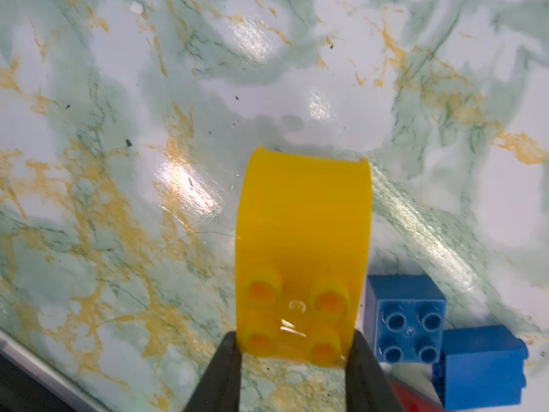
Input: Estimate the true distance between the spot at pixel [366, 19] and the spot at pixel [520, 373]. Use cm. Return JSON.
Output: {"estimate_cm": 17.6}
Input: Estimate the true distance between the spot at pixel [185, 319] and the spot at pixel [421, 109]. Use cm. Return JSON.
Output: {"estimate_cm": 15.2}
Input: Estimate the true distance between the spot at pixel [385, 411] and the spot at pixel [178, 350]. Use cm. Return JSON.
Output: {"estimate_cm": 13.8}
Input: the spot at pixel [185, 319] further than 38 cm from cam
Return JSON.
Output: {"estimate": false}
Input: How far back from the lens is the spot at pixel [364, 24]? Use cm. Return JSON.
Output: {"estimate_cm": 12.7}
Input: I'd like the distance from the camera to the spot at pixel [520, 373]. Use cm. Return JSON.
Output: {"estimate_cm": 16.1}
